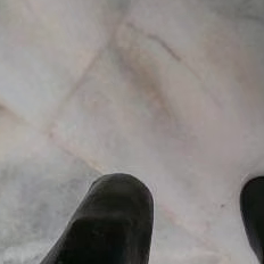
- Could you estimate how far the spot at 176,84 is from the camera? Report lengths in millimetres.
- 658mm.
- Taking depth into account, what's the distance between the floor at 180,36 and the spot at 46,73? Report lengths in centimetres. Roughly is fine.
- It's about 20cm.
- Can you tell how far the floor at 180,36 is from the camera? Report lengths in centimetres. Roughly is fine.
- That's 66cm.
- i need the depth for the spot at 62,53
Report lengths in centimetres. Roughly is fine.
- Its depth is about 70cm.
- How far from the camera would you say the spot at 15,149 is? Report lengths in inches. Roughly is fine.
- Maybe 28in.
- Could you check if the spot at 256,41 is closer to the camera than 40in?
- yes
